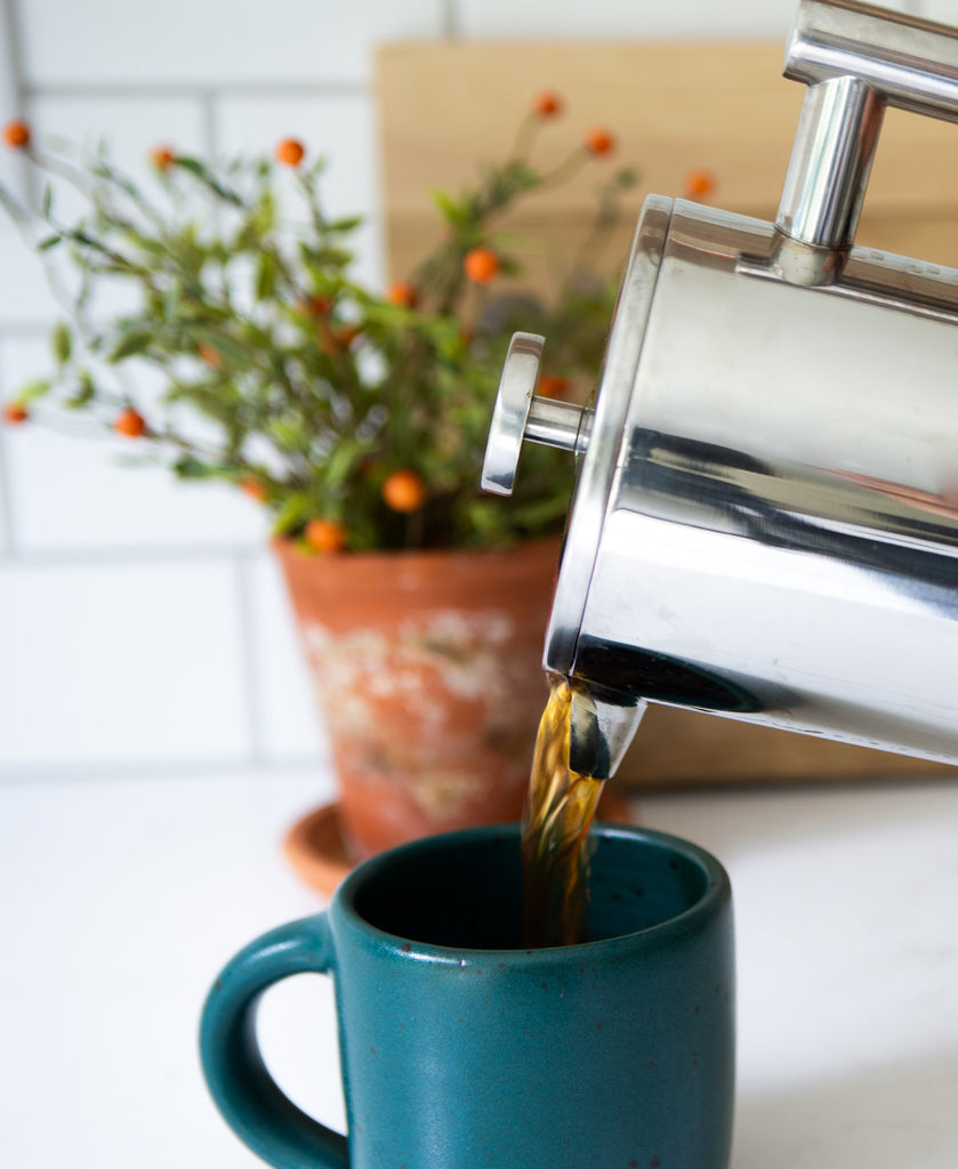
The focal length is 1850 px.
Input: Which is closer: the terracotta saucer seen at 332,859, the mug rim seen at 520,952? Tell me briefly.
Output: Looks like the mug rim.
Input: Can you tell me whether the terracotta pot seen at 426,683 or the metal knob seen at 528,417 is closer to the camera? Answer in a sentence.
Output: It looks like the metal knob is nearer.
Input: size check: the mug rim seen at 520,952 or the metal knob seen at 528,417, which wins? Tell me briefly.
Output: The mug rim, in real size.
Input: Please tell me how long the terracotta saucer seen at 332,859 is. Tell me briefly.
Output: Roughly 124mm at its longest.
